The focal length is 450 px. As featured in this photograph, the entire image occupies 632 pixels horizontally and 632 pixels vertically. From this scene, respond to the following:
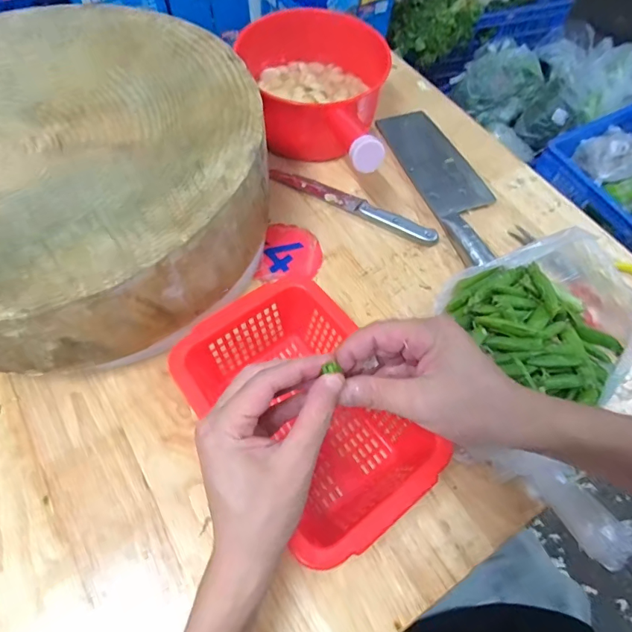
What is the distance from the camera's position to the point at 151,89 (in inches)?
18.33

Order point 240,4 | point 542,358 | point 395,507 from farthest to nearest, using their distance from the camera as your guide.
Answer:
point 240,4 > point 542,358 > point 395,507

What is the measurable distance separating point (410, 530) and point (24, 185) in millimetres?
466

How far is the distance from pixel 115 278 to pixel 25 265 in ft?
0.244

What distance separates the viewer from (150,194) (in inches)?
15.27

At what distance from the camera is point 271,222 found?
0.583m

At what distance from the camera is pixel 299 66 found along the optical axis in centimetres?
66.0

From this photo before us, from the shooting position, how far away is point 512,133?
145.7 cm

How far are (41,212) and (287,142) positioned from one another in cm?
33.4

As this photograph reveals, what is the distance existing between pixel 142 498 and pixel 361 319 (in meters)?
0.286

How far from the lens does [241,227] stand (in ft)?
1.434

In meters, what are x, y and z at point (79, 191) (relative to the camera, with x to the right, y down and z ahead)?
(-0.209, -0.110, 0.394)

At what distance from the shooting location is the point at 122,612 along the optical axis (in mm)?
369

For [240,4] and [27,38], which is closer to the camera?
[27,38]

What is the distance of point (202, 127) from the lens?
1.424 feet

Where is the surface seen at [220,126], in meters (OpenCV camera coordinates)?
(-0.093, -0.184, 0.432)

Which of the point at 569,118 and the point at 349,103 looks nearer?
the point at 349,103

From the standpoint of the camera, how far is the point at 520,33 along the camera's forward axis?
164.6cm

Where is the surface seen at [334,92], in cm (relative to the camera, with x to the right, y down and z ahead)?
(2.6, -31.8, 63.6)

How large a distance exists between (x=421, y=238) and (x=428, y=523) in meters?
0.323

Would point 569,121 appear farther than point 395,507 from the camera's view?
Yes

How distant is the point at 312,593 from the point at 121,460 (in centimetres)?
21.3

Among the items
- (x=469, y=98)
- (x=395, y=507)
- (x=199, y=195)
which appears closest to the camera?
(x=395, y=507)
